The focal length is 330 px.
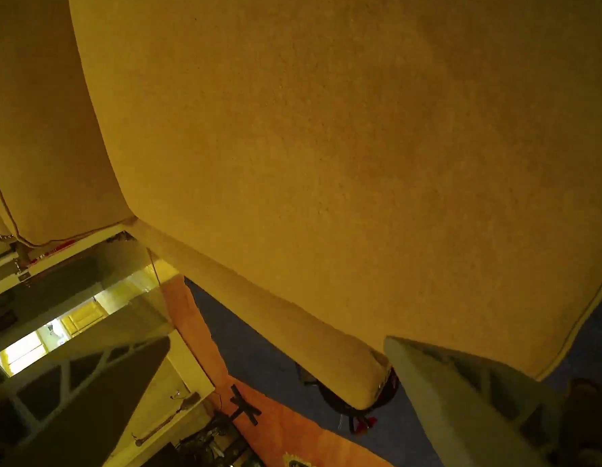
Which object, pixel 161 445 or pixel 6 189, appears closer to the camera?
pixel 6 189

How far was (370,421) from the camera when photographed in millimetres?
1163

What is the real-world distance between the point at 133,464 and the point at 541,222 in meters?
4.265

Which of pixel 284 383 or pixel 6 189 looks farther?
pixel 284 383

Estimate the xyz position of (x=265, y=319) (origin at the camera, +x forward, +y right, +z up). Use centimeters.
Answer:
(52.6, -5.6, -14.0)

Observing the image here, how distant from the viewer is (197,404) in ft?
10.484

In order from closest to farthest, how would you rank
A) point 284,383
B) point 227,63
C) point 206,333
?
1. point 227,63
2. point 284,383
3. point 206,333

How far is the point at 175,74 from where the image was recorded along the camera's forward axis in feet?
1.022

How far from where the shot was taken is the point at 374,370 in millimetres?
442

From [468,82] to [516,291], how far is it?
0.458ft

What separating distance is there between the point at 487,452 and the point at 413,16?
0.649 ft

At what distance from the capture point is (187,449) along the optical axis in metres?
3.305

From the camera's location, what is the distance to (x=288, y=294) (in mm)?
396

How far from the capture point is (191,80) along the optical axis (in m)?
0.302

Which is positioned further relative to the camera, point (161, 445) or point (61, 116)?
point (161, 445)

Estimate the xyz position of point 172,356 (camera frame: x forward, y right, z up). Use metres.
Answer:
(3.167, -1.307, -1.252)

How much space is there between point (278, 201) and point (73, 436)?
0.259 m

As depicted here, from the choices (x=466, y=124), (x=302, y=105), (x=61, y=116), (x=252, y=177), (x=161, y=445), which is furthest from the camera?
(x=161, y=445)

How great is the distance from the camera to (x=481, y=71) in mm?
167

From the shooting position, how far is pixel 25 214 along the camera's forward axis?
569mm

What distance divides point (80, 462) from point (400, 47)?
0.741ft

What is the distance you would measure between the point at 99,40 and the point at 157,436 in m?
3.470

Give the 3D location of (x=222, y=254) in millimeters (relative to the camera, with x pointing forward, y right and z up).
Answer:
(437, -104, -27)
